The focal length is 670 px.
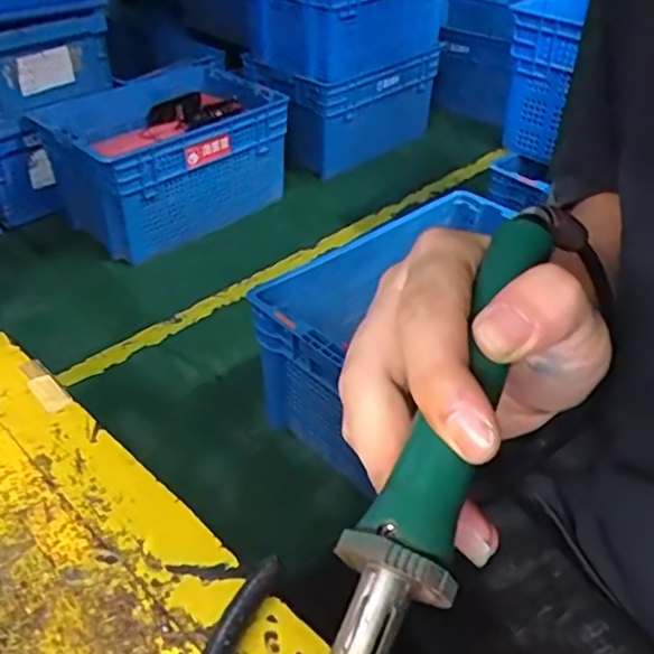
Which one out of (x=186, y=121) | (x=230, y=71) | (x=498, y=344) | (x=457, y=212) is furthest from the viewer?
(x=230, y=71)

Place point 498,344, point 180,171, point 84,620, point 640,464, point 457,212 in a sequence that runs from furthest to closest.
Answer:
point 180,171, point 457,212, point 640,464, point 84,620, point 498,344

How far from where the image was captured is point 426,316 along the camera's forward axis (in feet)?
0.656

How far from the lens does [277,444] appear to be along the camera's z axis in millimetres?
1234

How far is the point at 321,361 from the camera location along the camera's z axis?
1.046m

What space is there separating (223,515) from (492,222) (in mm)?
774

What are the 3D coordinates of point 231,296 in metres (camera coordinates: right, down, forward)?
(-0.227, -0.073, 1.591)

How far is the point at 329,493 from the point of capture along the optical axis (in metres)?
1.172

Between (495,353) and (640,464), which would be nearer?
(495,353)

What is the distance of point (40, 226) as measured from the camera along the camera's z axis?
5.976 feet

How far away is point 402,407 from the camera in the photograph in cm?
21.1

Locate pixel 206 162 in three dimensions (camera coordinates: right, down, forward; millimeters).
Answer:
(-302, -412, 1684)

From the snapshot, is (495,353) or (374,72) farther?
(374,72)

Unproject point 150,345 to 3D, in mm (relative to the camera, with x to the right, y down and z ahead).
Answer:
(-388, 41, 1474)

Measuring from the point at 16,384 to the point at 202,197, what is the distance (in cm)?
143.5

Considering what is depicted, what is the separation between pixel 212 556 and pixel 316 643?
0.054 metres

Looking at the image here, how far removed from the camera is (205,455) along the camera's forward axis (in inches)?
47.99

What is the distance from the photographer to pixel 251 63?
2.057 meters

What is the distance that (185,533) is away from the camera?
0.892 ft

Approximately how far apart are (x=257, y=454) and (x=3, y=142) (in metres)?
1.050

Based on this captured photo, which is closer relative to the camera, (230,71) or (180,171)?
(180,171)

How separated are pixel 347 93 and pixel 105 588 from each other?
1.854 m

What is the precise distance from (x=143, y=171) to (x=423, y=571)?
1.525 meters
